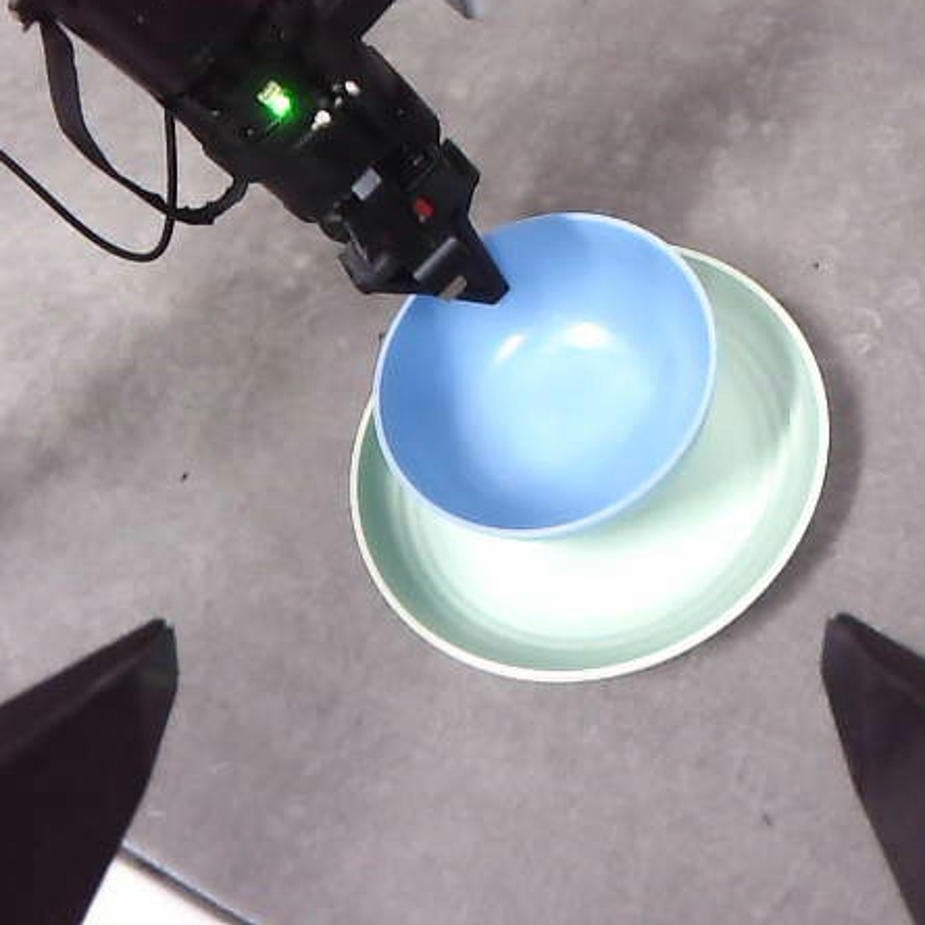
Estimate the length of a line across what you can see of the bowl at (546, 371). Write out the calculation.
True size ≈ 13.8 cm
Edges: (416, 492), (686, 263)
Size in the image = sqrt((686 - 416)^2 + (492 - 263)^2) = 354 px
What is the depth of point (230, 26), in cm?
28.7
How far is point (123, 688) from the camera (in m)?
0.107
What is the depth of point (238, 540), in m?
0.443
